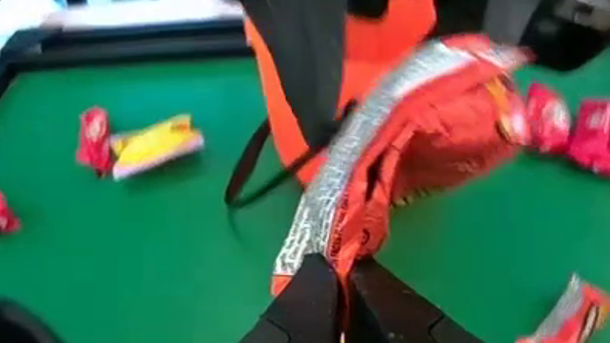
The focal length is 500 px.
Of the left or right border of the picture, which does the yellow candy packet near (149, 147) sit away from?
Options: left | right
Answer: right
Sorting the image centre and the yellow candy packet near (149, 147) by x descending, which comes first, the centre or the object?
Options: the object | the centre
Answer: the centre
